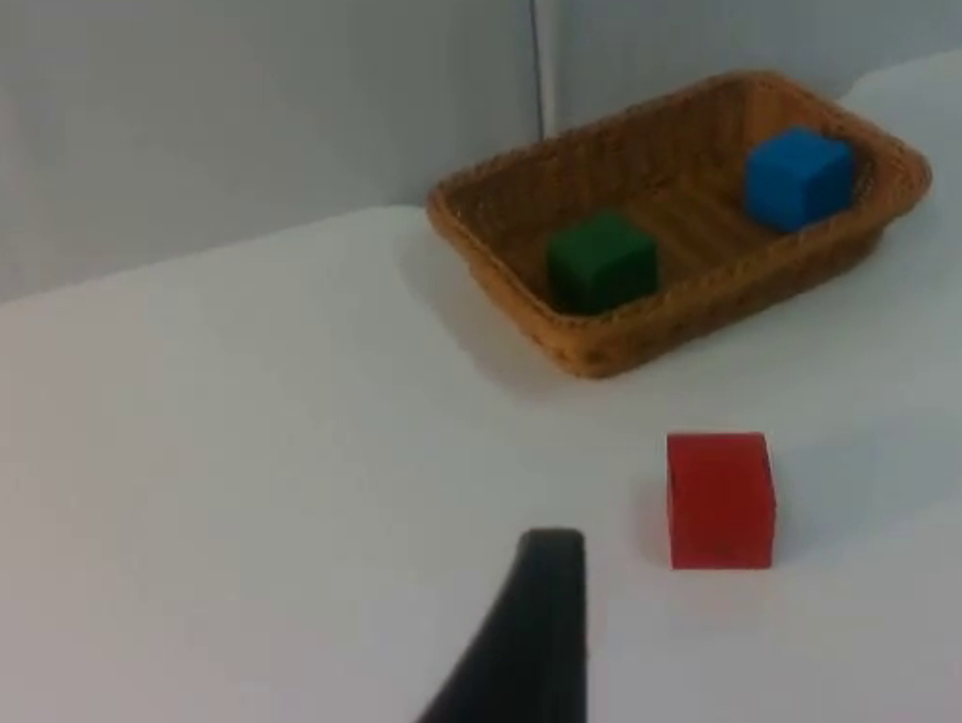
Q1. Does the red cube @ column 723, row 497 stretch wider than 0.02 meters?
(1) No (2) Yes
A1. (2)

Q2. If you stretched a string from the red cube @ column 723, row 497 straight to the green cube @ column 598, row 261, how long would it be?
(1) 0.090 meters (2) 0.128 meters (3) 0.183 meters
A2. (3)

Q3. What's the distance from my viewpoint to the green cube @ column 598, row 261?
(1) 0.691 meters (2) 0.381 meters
A3. (1)

Q4. Which sits in front relative to the camera, the basket @ column 664, row 162 or the red cube @ column 723, row 497?
(1) the red cube (2) the basket
A4. (1)

